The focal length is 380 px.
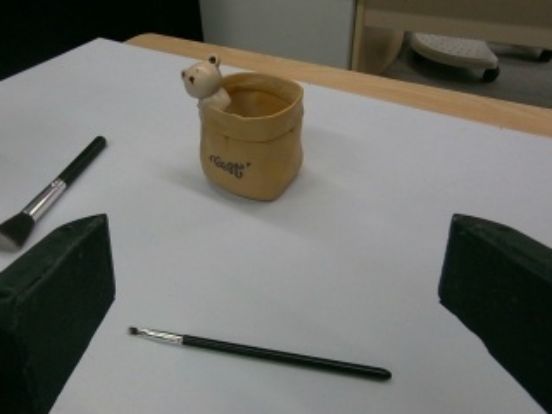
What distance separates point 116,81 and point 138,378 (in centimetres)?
40.9

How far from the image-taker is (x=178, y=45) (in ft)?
2.012

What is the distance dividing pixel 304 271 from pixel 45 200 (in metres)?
0.224

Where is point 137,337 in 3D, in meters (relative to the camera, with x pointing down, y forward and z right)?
(0.078, 0.217, -0.083)

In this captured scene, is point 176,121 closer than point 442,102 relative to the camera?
Yes

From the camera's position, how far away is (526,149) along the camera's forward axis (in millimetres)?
343

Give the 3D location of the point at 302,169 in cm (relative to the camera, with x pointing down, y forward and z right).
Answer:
(-3.2, 33.0, 2.2)

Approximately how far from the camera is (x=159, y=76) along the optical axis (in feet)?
1.598

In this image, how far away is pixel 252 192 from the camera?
0.955 feet

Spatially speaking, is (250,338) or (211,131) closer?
(250,338)

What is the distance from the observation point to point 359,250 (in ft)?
0.863

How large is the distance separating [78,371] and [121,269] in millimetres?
72

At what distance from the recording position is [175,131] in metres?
0.384

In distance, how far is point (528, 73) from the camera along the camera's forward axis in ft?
5.754

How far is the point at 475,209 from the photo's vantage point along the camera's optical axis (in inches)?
11.39

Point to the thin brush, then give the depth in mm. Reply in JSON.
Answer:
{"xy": [257, 351], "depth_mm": 209}

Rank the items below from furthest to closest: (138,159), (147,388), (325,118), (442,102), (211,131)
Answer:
(442,102) > (325,118) > (138,159) > (211,131) > (147,388)

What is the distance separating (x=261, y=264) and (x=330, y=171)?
0.377 ft
